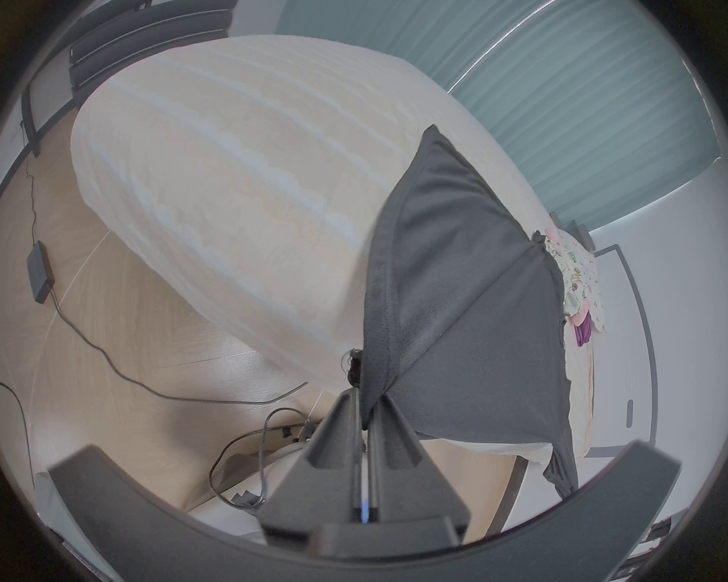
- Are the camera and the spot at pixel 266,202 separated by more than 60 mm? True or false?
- True
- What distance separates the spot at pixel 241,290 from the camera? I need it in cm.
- 12.3 cm
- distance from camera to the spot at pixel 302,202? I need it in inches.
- 5.0 in
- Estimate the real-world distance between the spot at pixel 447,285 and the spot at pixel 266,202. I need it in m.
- 0.164 m
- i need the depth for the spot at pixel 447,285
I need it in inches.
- 6.9 in
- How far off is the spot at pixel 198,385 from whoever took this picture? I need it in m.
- 0.358 m
